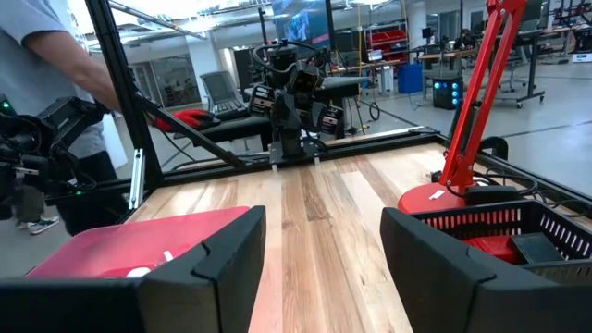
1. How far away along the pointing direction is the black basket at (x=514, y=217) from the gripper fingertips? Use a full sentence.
Along the tool axis, the black basket at (x=514, y=217) sits beyond the tool tip by 21.6 cm.
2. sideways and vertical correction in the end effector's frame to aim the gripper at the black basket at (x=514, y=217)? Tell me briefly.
Move the gripper 24.9 cm right and 12.4 cm down.
